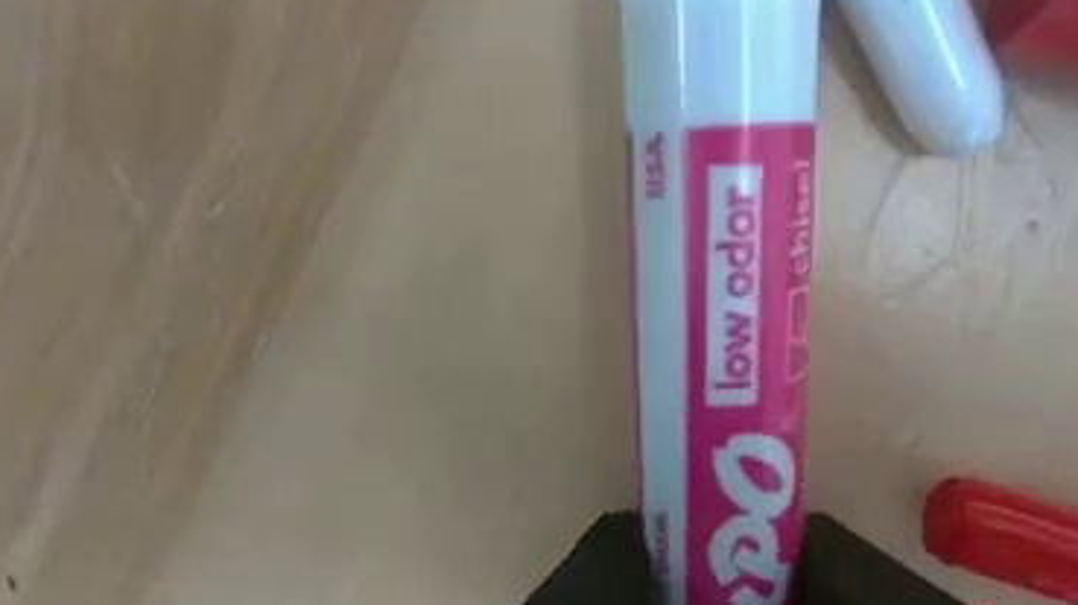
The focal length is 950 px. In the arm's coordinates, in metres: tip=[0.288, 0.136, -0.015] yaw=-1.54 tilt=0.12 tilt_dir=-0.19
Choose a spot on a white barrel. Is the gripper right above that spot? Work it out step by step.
White barrel: at (725, 290)
Going straight down, the gripper lands at: (717, 542)
Offset right in the picture ~ -0.002 m
Offset up in the picture ~ 0.031 m
Picture right, in the arm's axes = (cos(yaw), sin(yaw)) = (cos(-1.54), sin(-1.54)) = (0.031, -1.000)
Picture up, in the arm's axes = (-sin(yaw), cos(yaw)) = (1.000, 0.031)
Move = offset right * picture right + offset up * picture up = -0.002 * (0.031, -1.000) + 0.031 * (1.000, 0.031) = (0.031, 0.003) m
Goal = tip + move = (0.288, 0.136) + (0.031, 0.003) = (0.319, 0.139) m
Distance to move = sqrt(0.031**2 + 0.003**2) = 0.031 m
Lined up (within 0.02 m)? 0.031 >= 0.02, so no
